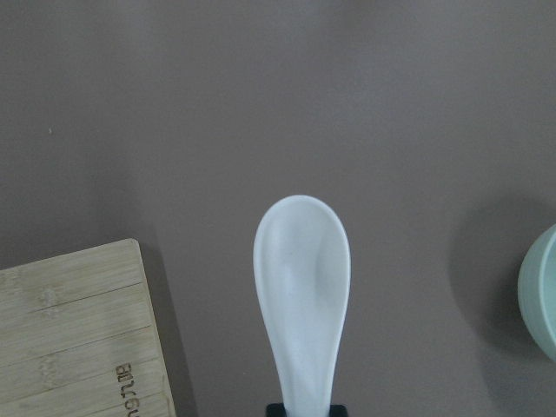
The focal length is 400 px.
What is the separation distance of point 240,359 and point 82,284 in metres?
0.12

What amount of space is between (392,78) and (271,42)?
11.1cm

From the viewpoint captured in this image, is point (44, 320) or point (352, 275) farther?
point (352, 275)

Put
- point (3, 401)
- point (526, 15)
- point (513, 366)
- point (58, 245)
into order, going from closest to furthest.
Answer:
point (3, 401) → point (58, 245) → point (513, 366) → point (526, 15)

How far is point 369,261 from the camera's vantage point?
1.064 ft

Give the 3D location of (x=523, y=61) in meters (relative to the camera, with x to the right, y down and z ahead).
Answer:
(0.230, -0.141, 0.378)

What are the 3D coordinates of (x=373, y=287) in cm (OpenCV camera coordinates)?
(7.5, 6.0, 32.0)

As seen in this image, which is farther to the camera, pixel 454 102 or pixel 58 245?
pixel 454 102

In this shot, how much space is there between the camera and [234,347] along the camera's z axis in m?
0.30

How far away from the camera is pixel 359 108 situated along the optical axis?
350mm

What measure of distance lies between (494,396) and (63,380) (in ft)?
1.04

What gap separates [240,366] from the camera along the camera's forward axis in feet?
0.98

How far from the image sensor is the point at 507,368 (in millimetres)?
320

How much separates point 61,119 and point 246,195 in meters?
0.16

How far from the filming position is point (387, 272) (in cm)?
32.4

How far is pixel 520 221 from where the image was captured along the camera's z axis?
1.134 ft

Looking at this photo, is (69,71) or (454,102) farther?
(454,102)

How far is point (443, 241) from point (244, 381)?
193mm

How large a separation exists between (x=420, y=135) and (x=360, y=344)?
184 mm

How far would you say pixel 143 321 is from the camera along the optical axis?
280mm

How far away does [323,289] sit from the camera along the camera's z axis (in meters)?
0.16

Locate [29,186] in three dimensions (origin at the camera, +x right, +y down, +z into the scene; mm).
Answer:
(-189, -19, 306)

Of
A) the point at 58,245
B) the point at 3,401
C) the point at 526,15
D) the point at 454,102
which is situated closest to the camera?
the point at 3,401
